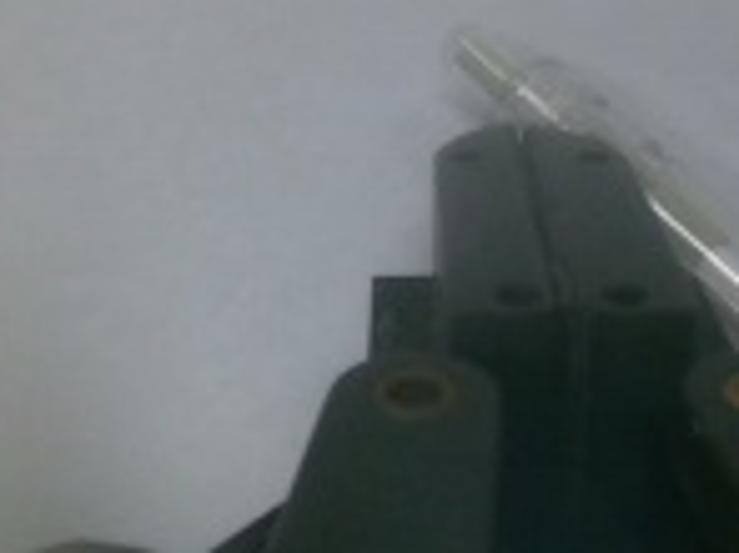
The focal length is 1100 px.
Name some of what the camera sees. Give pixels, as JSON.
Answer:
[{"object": "thin clear rod", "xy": [731, 268]}]

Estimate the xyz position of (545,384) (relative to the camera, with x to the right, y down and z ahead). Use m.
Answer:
(0.012, 0.007, 0.076)

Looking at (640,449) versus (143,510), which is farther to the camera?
(143,510)

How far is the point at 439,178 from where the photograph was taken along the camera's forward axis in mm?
91

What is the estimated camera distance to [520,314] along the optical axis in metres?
0.074

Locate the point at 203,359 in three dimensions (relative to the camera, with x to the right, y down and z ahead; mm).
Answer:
(-17, 8, 117)

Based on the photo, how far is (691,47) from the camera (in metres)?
0.118

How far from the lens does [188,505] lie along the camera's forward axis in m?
0.111

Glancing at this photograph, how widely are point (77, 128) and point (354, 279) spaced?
0.042m

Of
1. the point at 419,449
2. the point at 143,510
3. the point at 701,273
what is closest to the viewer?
the point at 419,449

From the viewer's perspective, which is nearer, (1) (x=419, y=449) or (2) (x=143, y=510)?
(1) (x=419, y=449)

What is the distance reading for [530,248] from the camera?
8.0 centimetres

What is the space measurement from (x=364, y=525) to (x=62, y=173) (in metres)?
0.084

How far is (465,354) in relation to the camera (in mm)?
76

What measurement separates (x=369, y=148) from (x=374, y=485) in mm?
65

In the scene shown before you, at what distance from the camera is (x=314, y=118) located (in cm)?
12.6

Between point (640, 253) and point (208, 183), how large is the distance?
6.2 cm

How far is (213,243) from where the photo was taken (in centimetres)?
12.3
